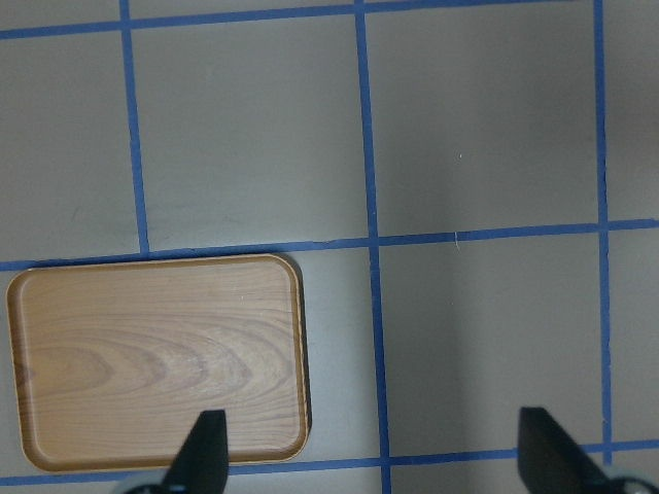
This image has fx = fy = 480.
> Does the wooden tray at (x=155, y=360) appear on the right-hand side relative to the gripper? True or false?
false
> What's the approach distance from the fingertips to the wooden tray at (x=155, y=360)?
344mm.
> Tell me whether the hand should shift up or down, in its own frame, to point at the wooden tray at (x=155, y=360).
Down.
